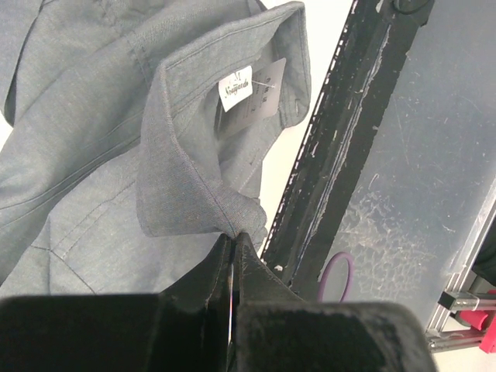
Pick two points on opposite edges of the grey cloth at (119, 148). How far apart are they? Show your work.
Real span ≈ 22.1 cm
Edge pixels: (5, 148), (269, 148)
Span in the image = 269 − 5 = 264 px
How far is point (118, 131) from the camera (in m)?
0.232
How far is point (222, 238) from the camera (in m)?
0.134
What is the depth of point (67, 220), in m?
0.233
